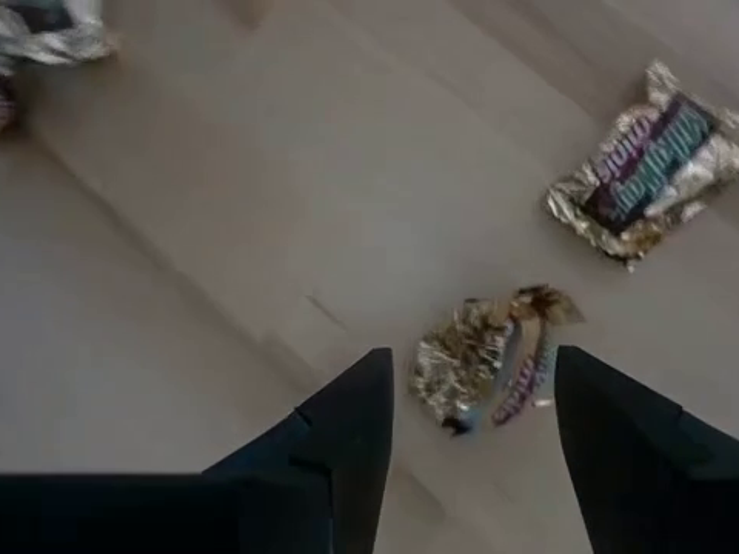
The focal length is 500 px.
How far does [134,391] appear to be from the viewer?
0.538 ft

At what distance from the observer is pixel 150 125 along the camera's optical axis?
167mm

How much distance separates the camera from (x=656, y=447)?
0.198 ft

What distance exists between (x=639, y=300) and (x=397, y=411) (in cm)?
7.4

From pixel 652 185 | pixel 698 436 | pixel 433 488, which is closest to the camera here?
pixel 698 436

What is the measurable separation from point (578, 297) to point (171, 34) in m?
0.15

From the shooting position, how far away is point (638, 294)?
13.0 centimetres

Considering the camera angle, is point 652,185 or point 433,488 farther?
point 433,488

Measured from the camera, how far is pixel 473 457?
13.9cm

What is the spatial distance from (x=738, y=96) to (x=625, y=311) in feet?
0.22

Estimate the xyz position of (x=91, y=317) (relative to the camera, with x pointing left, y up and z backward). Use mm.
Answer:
(89, -13, -169)

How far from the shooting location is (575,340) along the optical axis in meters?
0.13

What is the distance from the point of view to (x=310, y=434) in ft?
0.22

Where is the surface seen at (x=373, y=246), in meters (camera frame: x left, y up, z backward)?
(-0.001, 0.009, -0.148)

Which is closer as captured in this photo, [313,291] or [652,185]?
[652,185]

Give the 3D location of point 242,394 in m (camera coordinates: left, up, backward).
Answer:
(0.038, -0.036, -0.156)

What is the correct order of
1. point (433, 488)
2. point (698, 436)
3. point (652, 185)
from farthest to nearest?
point (433, 488) → point (652, 185) → point (698, 436)

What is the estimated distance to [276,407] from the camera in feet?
0.50

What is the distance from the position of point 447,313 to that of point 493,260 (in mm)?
20

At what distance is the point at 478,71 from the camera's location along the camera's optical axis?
143 millimetres

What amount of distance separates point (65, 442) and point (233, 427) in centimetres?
5.8

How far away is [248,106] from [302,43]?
25 mm

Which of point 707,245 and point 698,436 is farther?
point 707,245
